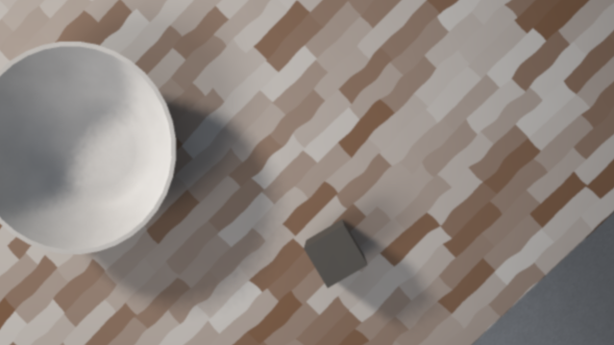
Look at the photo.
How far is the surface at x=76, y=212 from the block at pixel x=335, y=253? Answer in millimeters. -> approximately 186mm
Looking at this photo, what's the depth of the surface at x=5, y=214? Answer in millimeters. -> approximately 303mm
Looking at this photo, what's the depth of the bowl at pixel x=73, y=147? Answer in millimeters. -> approximately 331mm
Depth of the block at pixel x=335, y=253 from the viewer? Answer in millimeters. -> approximately 297mm
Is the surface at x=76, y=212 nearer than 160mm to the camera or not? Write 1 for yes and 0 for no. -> 0
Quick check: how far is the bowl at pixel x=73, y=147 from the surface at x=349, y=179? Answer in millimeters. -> approximately 201mm
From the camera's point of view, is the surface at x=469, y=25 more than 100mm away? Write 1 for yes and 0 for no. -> 1
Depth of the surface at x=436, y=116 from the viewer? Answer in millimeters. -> approximately 322mm
